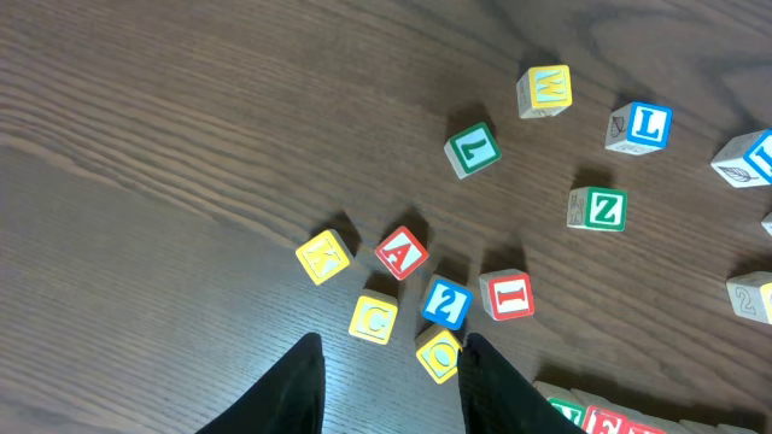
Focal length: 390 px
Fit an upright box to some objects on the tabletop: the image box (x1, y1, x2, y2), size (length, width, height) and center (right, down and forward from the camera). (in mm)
yellow letter block: [349, 289, 398, 345]; [34, 30, 30]; [-8, 74, 299] mm
green letter block: [567, 187, 627, 231]; [32, 31, 30]; [160, -5, 298] mm
green letter block: [444, 123, 501, 178]; [33, 31, 31]; [64, -49, 301] mm
yellow letter block: [516, 65, 573, 118]; [33, 32, 31]; [120, -94, 301] mm

